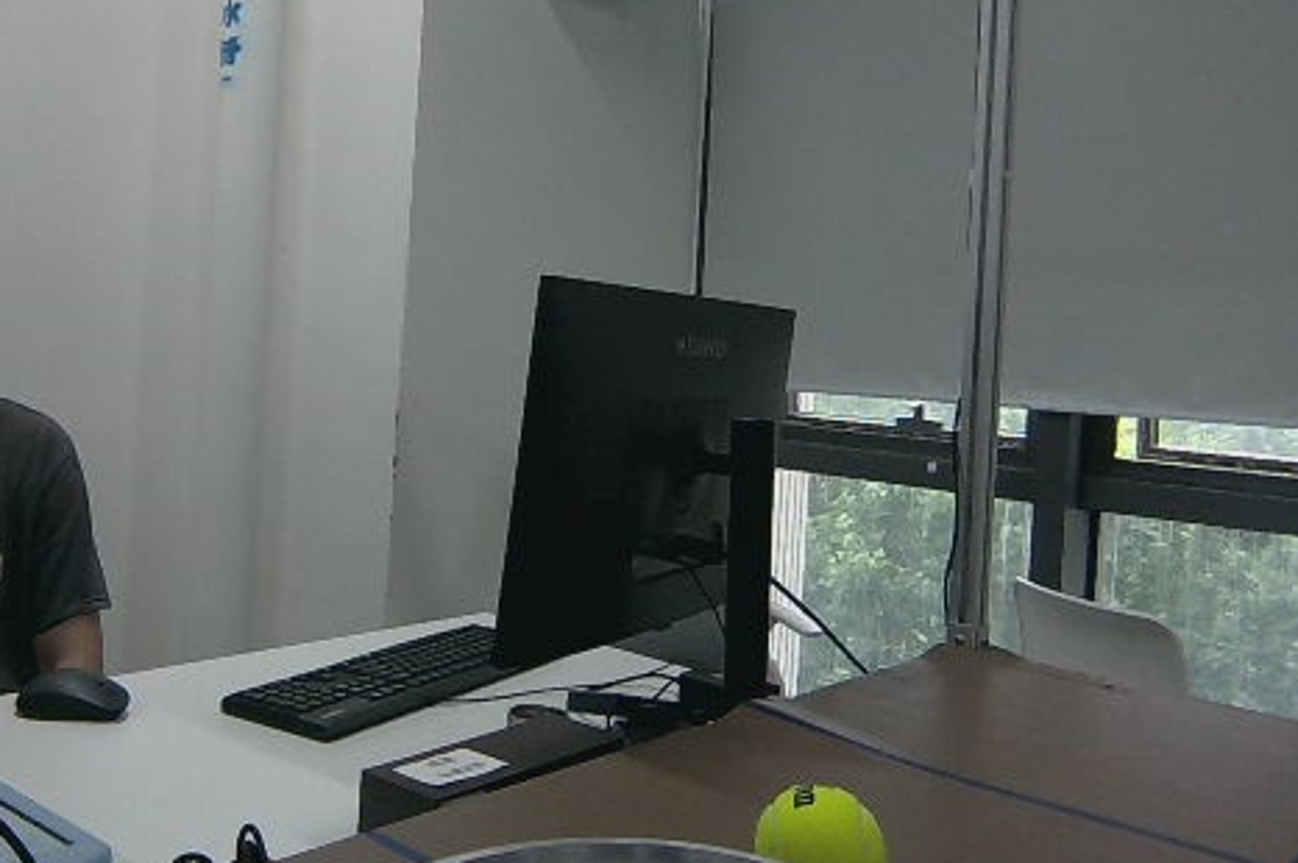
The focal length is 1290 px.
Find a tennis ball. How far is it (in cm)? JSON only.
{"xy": [820, 828], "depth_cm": 67.4}
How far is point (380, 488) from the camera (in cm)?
240.0
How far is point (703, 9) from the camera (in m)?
3.072
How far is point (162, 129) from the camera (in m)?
2.687
